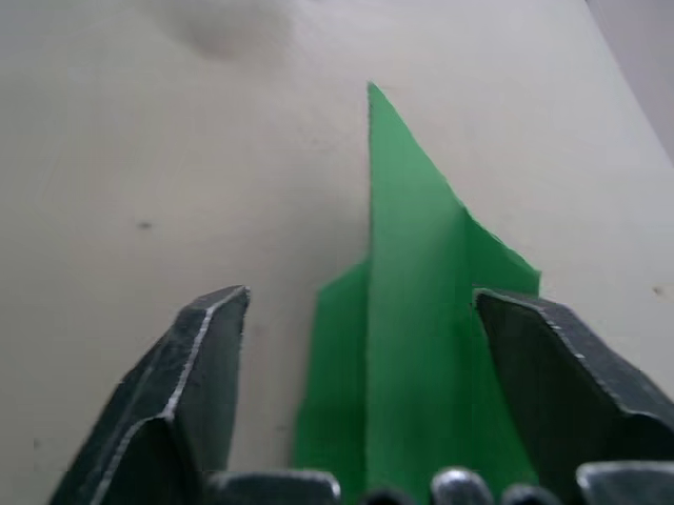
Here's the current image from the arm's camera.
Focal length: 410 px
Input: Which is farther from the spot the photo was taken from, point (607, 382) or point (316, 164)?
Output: point (316, 164)
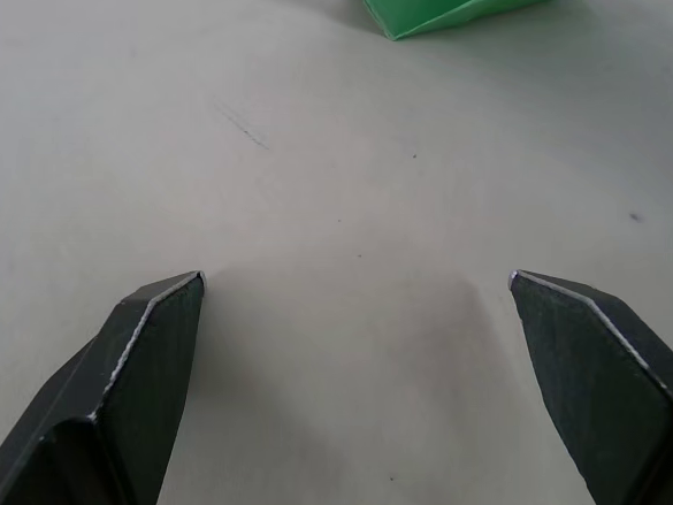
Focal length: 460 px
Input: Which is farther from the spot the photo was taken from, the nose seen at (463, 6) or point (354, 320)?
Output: nose seen at (463, 6)
